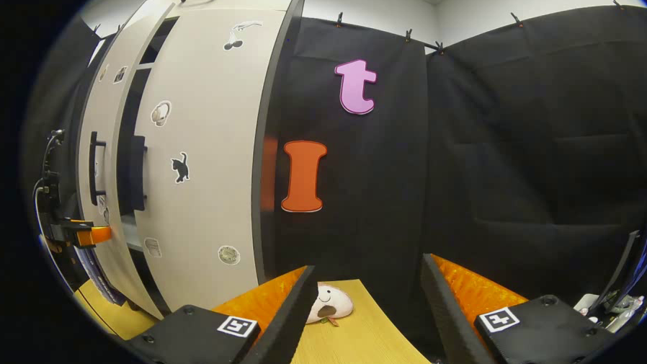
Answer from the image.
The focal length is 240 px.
How far back from the lens is the point at (278, 99), in cm?
56.8 centimetres
Does the point at (552, 187) appear closer to the camera than the point at (470, 249) in this picture? Return a boolean.
true
What's the distance between the point at (552, 187) and the point at (470, 249), in cm?
47.4 centimetres
Is the point at (258, 272) less than 70 centimetres out from the lens? Return a boolean.
true
Camera-wise, the point at (175, 224) or the point at (390, 220), which is closer?
the point at (175, 224)
Give the 3D distance separating the point at (175, 224) and the point at (258, 272). Report lengths in cm.
21.7 centimetres
